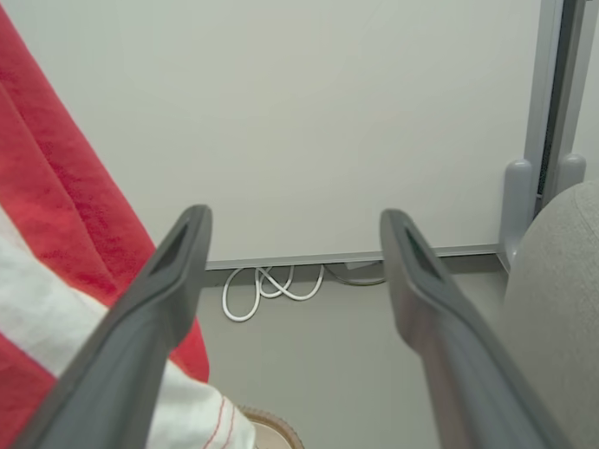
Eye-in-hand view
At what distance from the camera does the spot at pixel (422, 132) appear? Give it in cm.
65.1 cm
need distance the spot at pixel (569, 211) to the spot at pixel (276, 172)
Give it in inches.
17.2 in
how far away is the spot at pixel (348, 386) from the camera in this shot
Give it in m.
0.656 m
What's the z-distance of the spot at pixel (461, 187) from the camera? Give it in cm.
69.9 cm
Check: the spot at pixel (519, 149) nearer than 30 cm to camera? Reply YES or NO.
NO
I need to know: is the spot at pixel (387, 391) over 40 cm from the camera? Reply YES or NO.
YES
